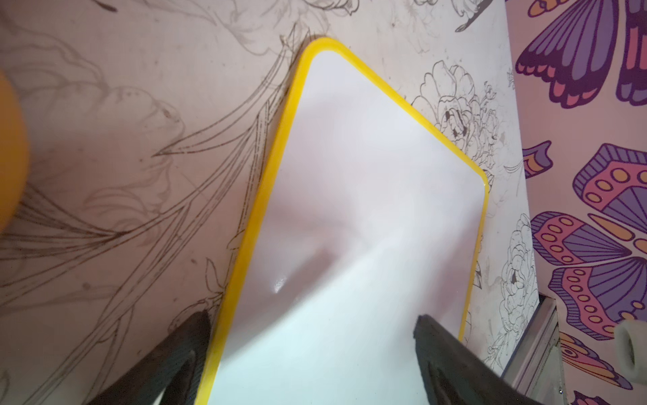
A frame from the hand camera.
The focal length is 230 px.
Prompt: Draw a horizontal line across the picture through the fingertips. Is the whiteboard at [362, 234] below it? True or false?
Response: false

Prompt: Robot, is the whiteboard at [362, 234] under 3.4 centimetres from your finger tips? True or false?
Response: false

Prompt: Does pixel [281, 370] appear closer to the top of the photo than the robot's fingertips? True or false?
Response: false

